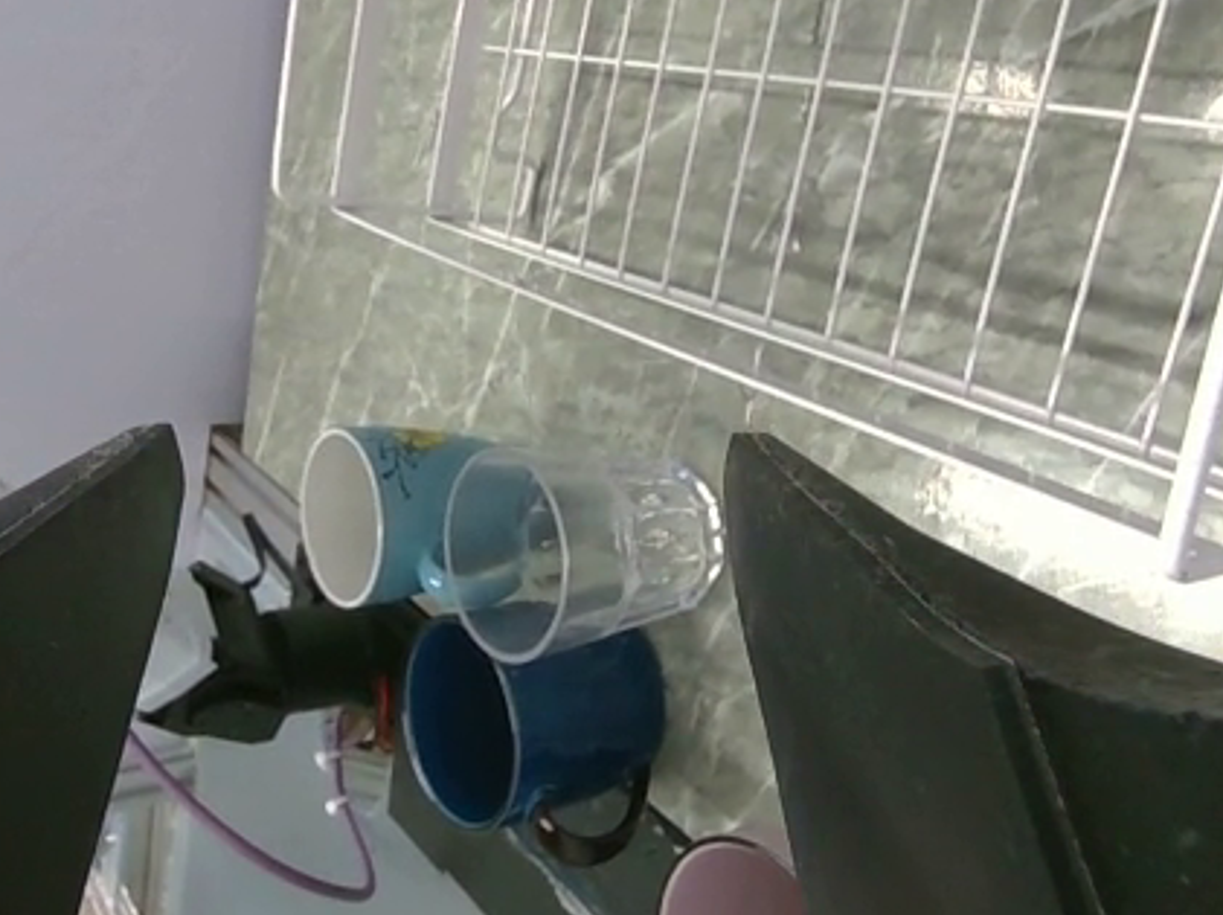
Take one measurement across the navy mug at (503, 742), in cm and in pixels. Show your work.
Actual span ~ 11.2 cm
Edges: (405, 738), (657, 750)
Span in the image = sqrt((657 - 405)**2 + (750 - 738)**2) = 252 px
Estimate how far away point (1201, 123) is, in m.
0.322
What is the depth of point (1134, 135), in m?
0.338
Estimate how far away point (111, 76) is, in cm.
83.8
